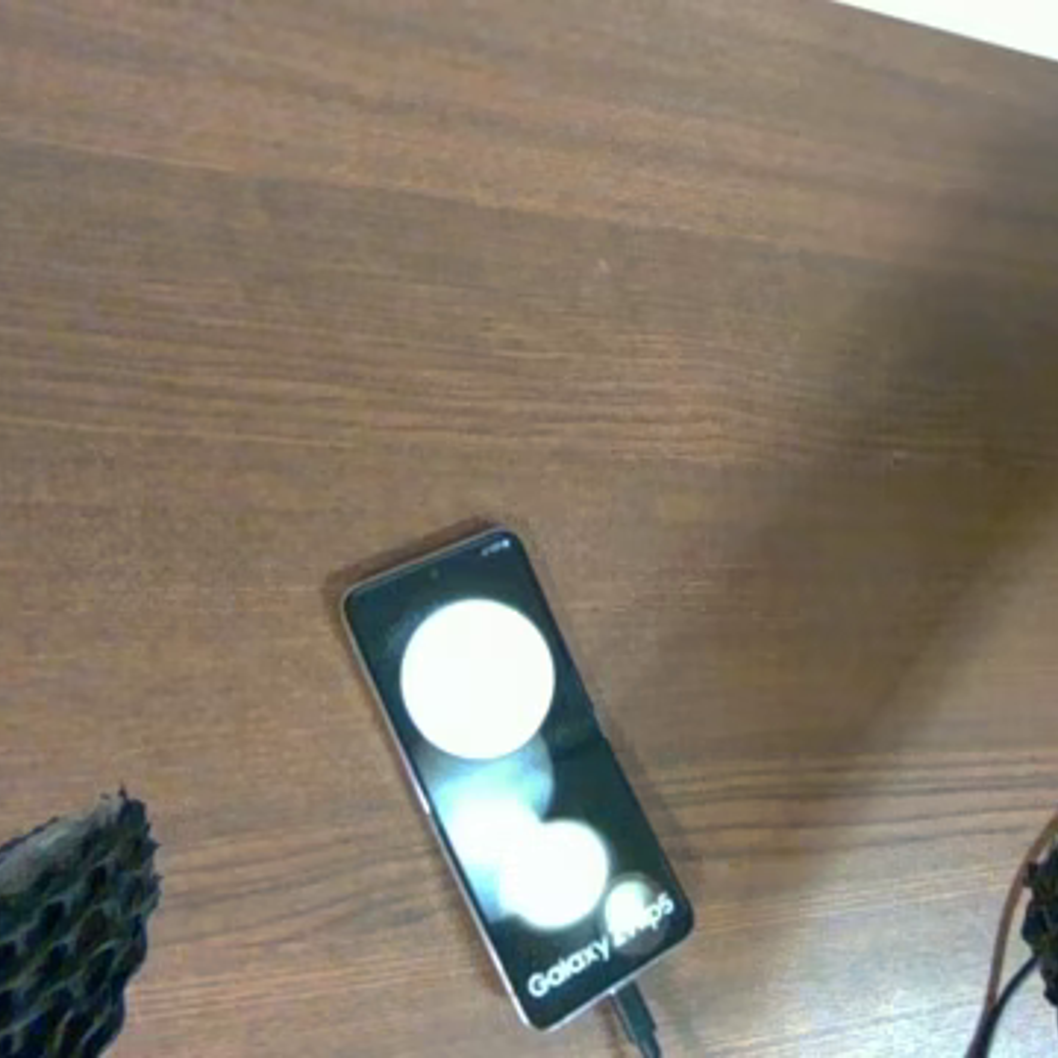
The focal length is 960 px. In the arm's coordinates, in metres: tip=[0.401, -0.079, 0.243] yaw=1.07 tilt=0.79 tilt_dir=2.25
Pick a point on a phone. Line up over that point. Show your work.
Phone: at (524, 789)
Going straight down, the gripper lands at: (337, 807)
Error right in the image: about 0.064 m
Error up in the image: about 0.006 m
Image right, in the arm's axes = (cos(yaw), sin(yaw)) = (cos(1.07), sin(1.07)) = (0.480, 0.877)
Image up, in the arm's axes = (-sin(yaw), cos(yaw)) = (-0.877, 0.480)
Move = error right * image right + error up * image up = 0.064 * (0.480, 0.877) + 0.006 * (-0.877, 0.480) = (0.025, 0.059) m
Target = tip + move = (0.401, -0.079) + (0.025, 0.059) = (0.426, -0.020) m
Length of the move = sqrt(0.025^2 + 0.059^2) = 0.064 m
Already lined up (within 0.02 m)? 0.064 >= 0.02, so no
